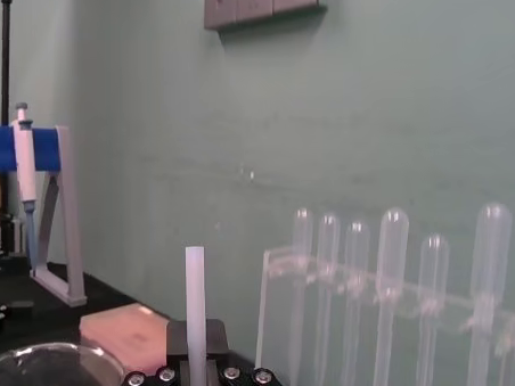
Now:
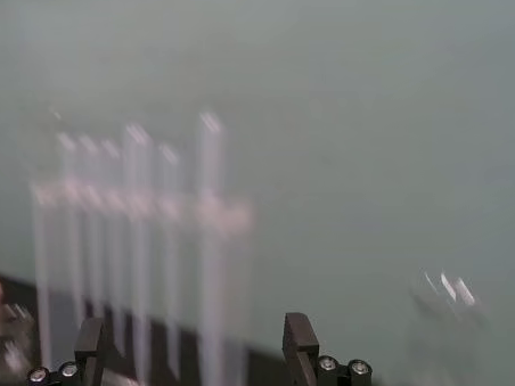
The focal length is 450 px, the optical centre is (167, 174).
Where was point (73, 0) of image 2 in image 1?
[281, 67]
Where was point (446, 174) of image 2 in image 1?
out of view
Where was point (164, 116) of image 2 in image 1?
[372, 187]
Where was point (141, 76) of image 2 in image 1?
[348, 144]
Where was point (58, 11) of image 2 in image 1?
[265, 78]
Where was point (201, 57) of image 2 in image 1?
[422, 126]
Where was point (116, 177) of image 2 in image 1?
[358, 255]
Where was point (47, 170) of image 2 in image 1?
[237, 230]
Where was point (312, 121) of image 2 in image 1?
out of view
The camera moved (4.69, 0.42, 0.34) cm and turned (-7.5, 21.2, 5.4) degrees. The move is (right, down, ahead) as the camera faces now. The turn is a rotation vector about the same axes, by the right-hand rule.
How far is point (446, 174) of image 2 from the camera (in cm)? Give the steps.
Match in image 1: out of view, so can't triangulate
Estimated depth ≈ 55.9 cm
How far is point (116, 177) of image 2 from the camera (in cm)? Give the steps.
Match in image 1: (358, 255)
Lens distortion: small
Corrected for the turn = (358, 255) rotated by (7.5, -21.2, -5.4) degrees = (183, 182)
Disparity in x = 183 - 116 = 67 px
Pixels from centre = 183 - 167 = 16 px
Depth = (focal length · move right - pixels from centre · move ahead) / disparity = (450 · 4.69 - 16 · 0.34) / 67 = (2110.5 - 5.44) / 67 = 2105.06 / 67 = 31.4 cm
